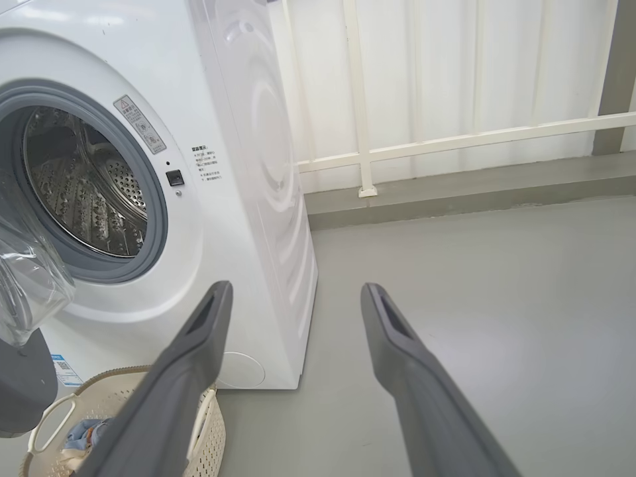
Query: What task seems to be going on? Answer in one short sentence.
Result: Laundry seems to be being loaded into or unloaded from the machine.
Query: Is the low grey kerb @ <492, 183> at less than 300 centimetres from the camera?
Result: yes
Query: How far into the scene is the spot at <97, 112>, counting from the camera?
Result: I'd say 40.4 centimetres.
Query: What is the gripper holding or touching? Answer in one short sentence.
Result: The gripper does not appear to be holding anything.
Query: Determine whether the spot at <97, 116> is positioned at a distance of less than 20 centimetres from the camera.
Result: no
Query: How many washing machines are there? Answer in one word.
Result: One
